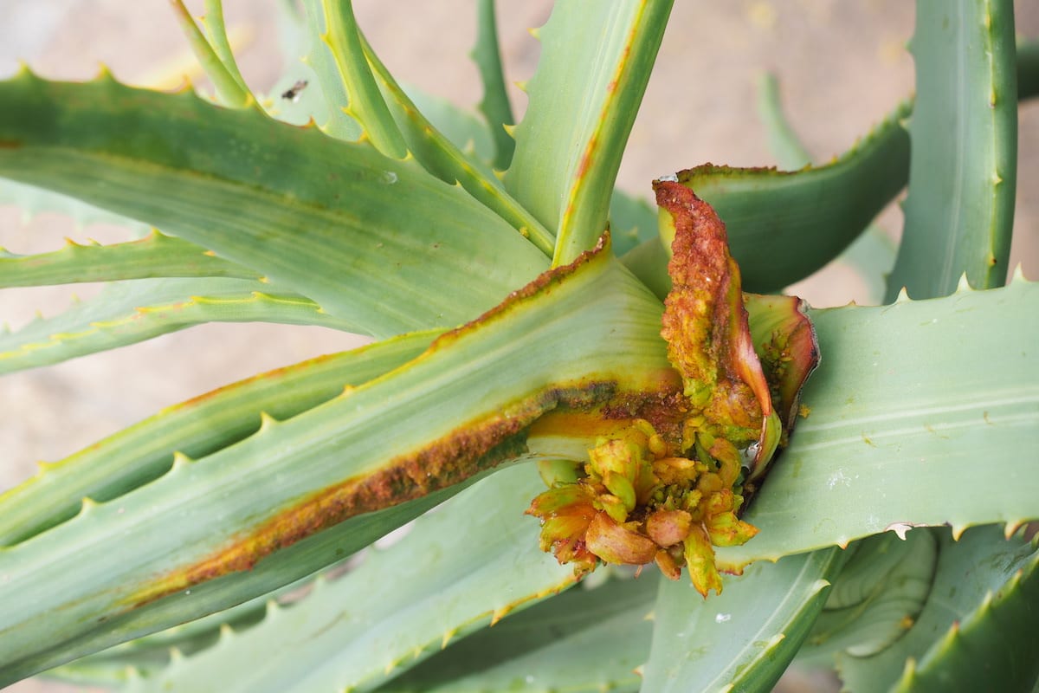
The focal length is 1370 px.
Let me know the depth of the thick fleshy leaf at (712,327).
Options: 0.075 metres | 0.140 metres | 0.483 metres | 0.260 metres
0.483 metres
What's the length of the vector from the aloe leaf at (803,206) to the thick fleshy leaf at (712,327)?
Options: 0.063 metres | 0.125 metres
0.125 metres
So how long's the thick fleshy leaf at (712,327)?
Options: 0.109 metres | 0.397 metres | 0.208 metres
0.109 metres
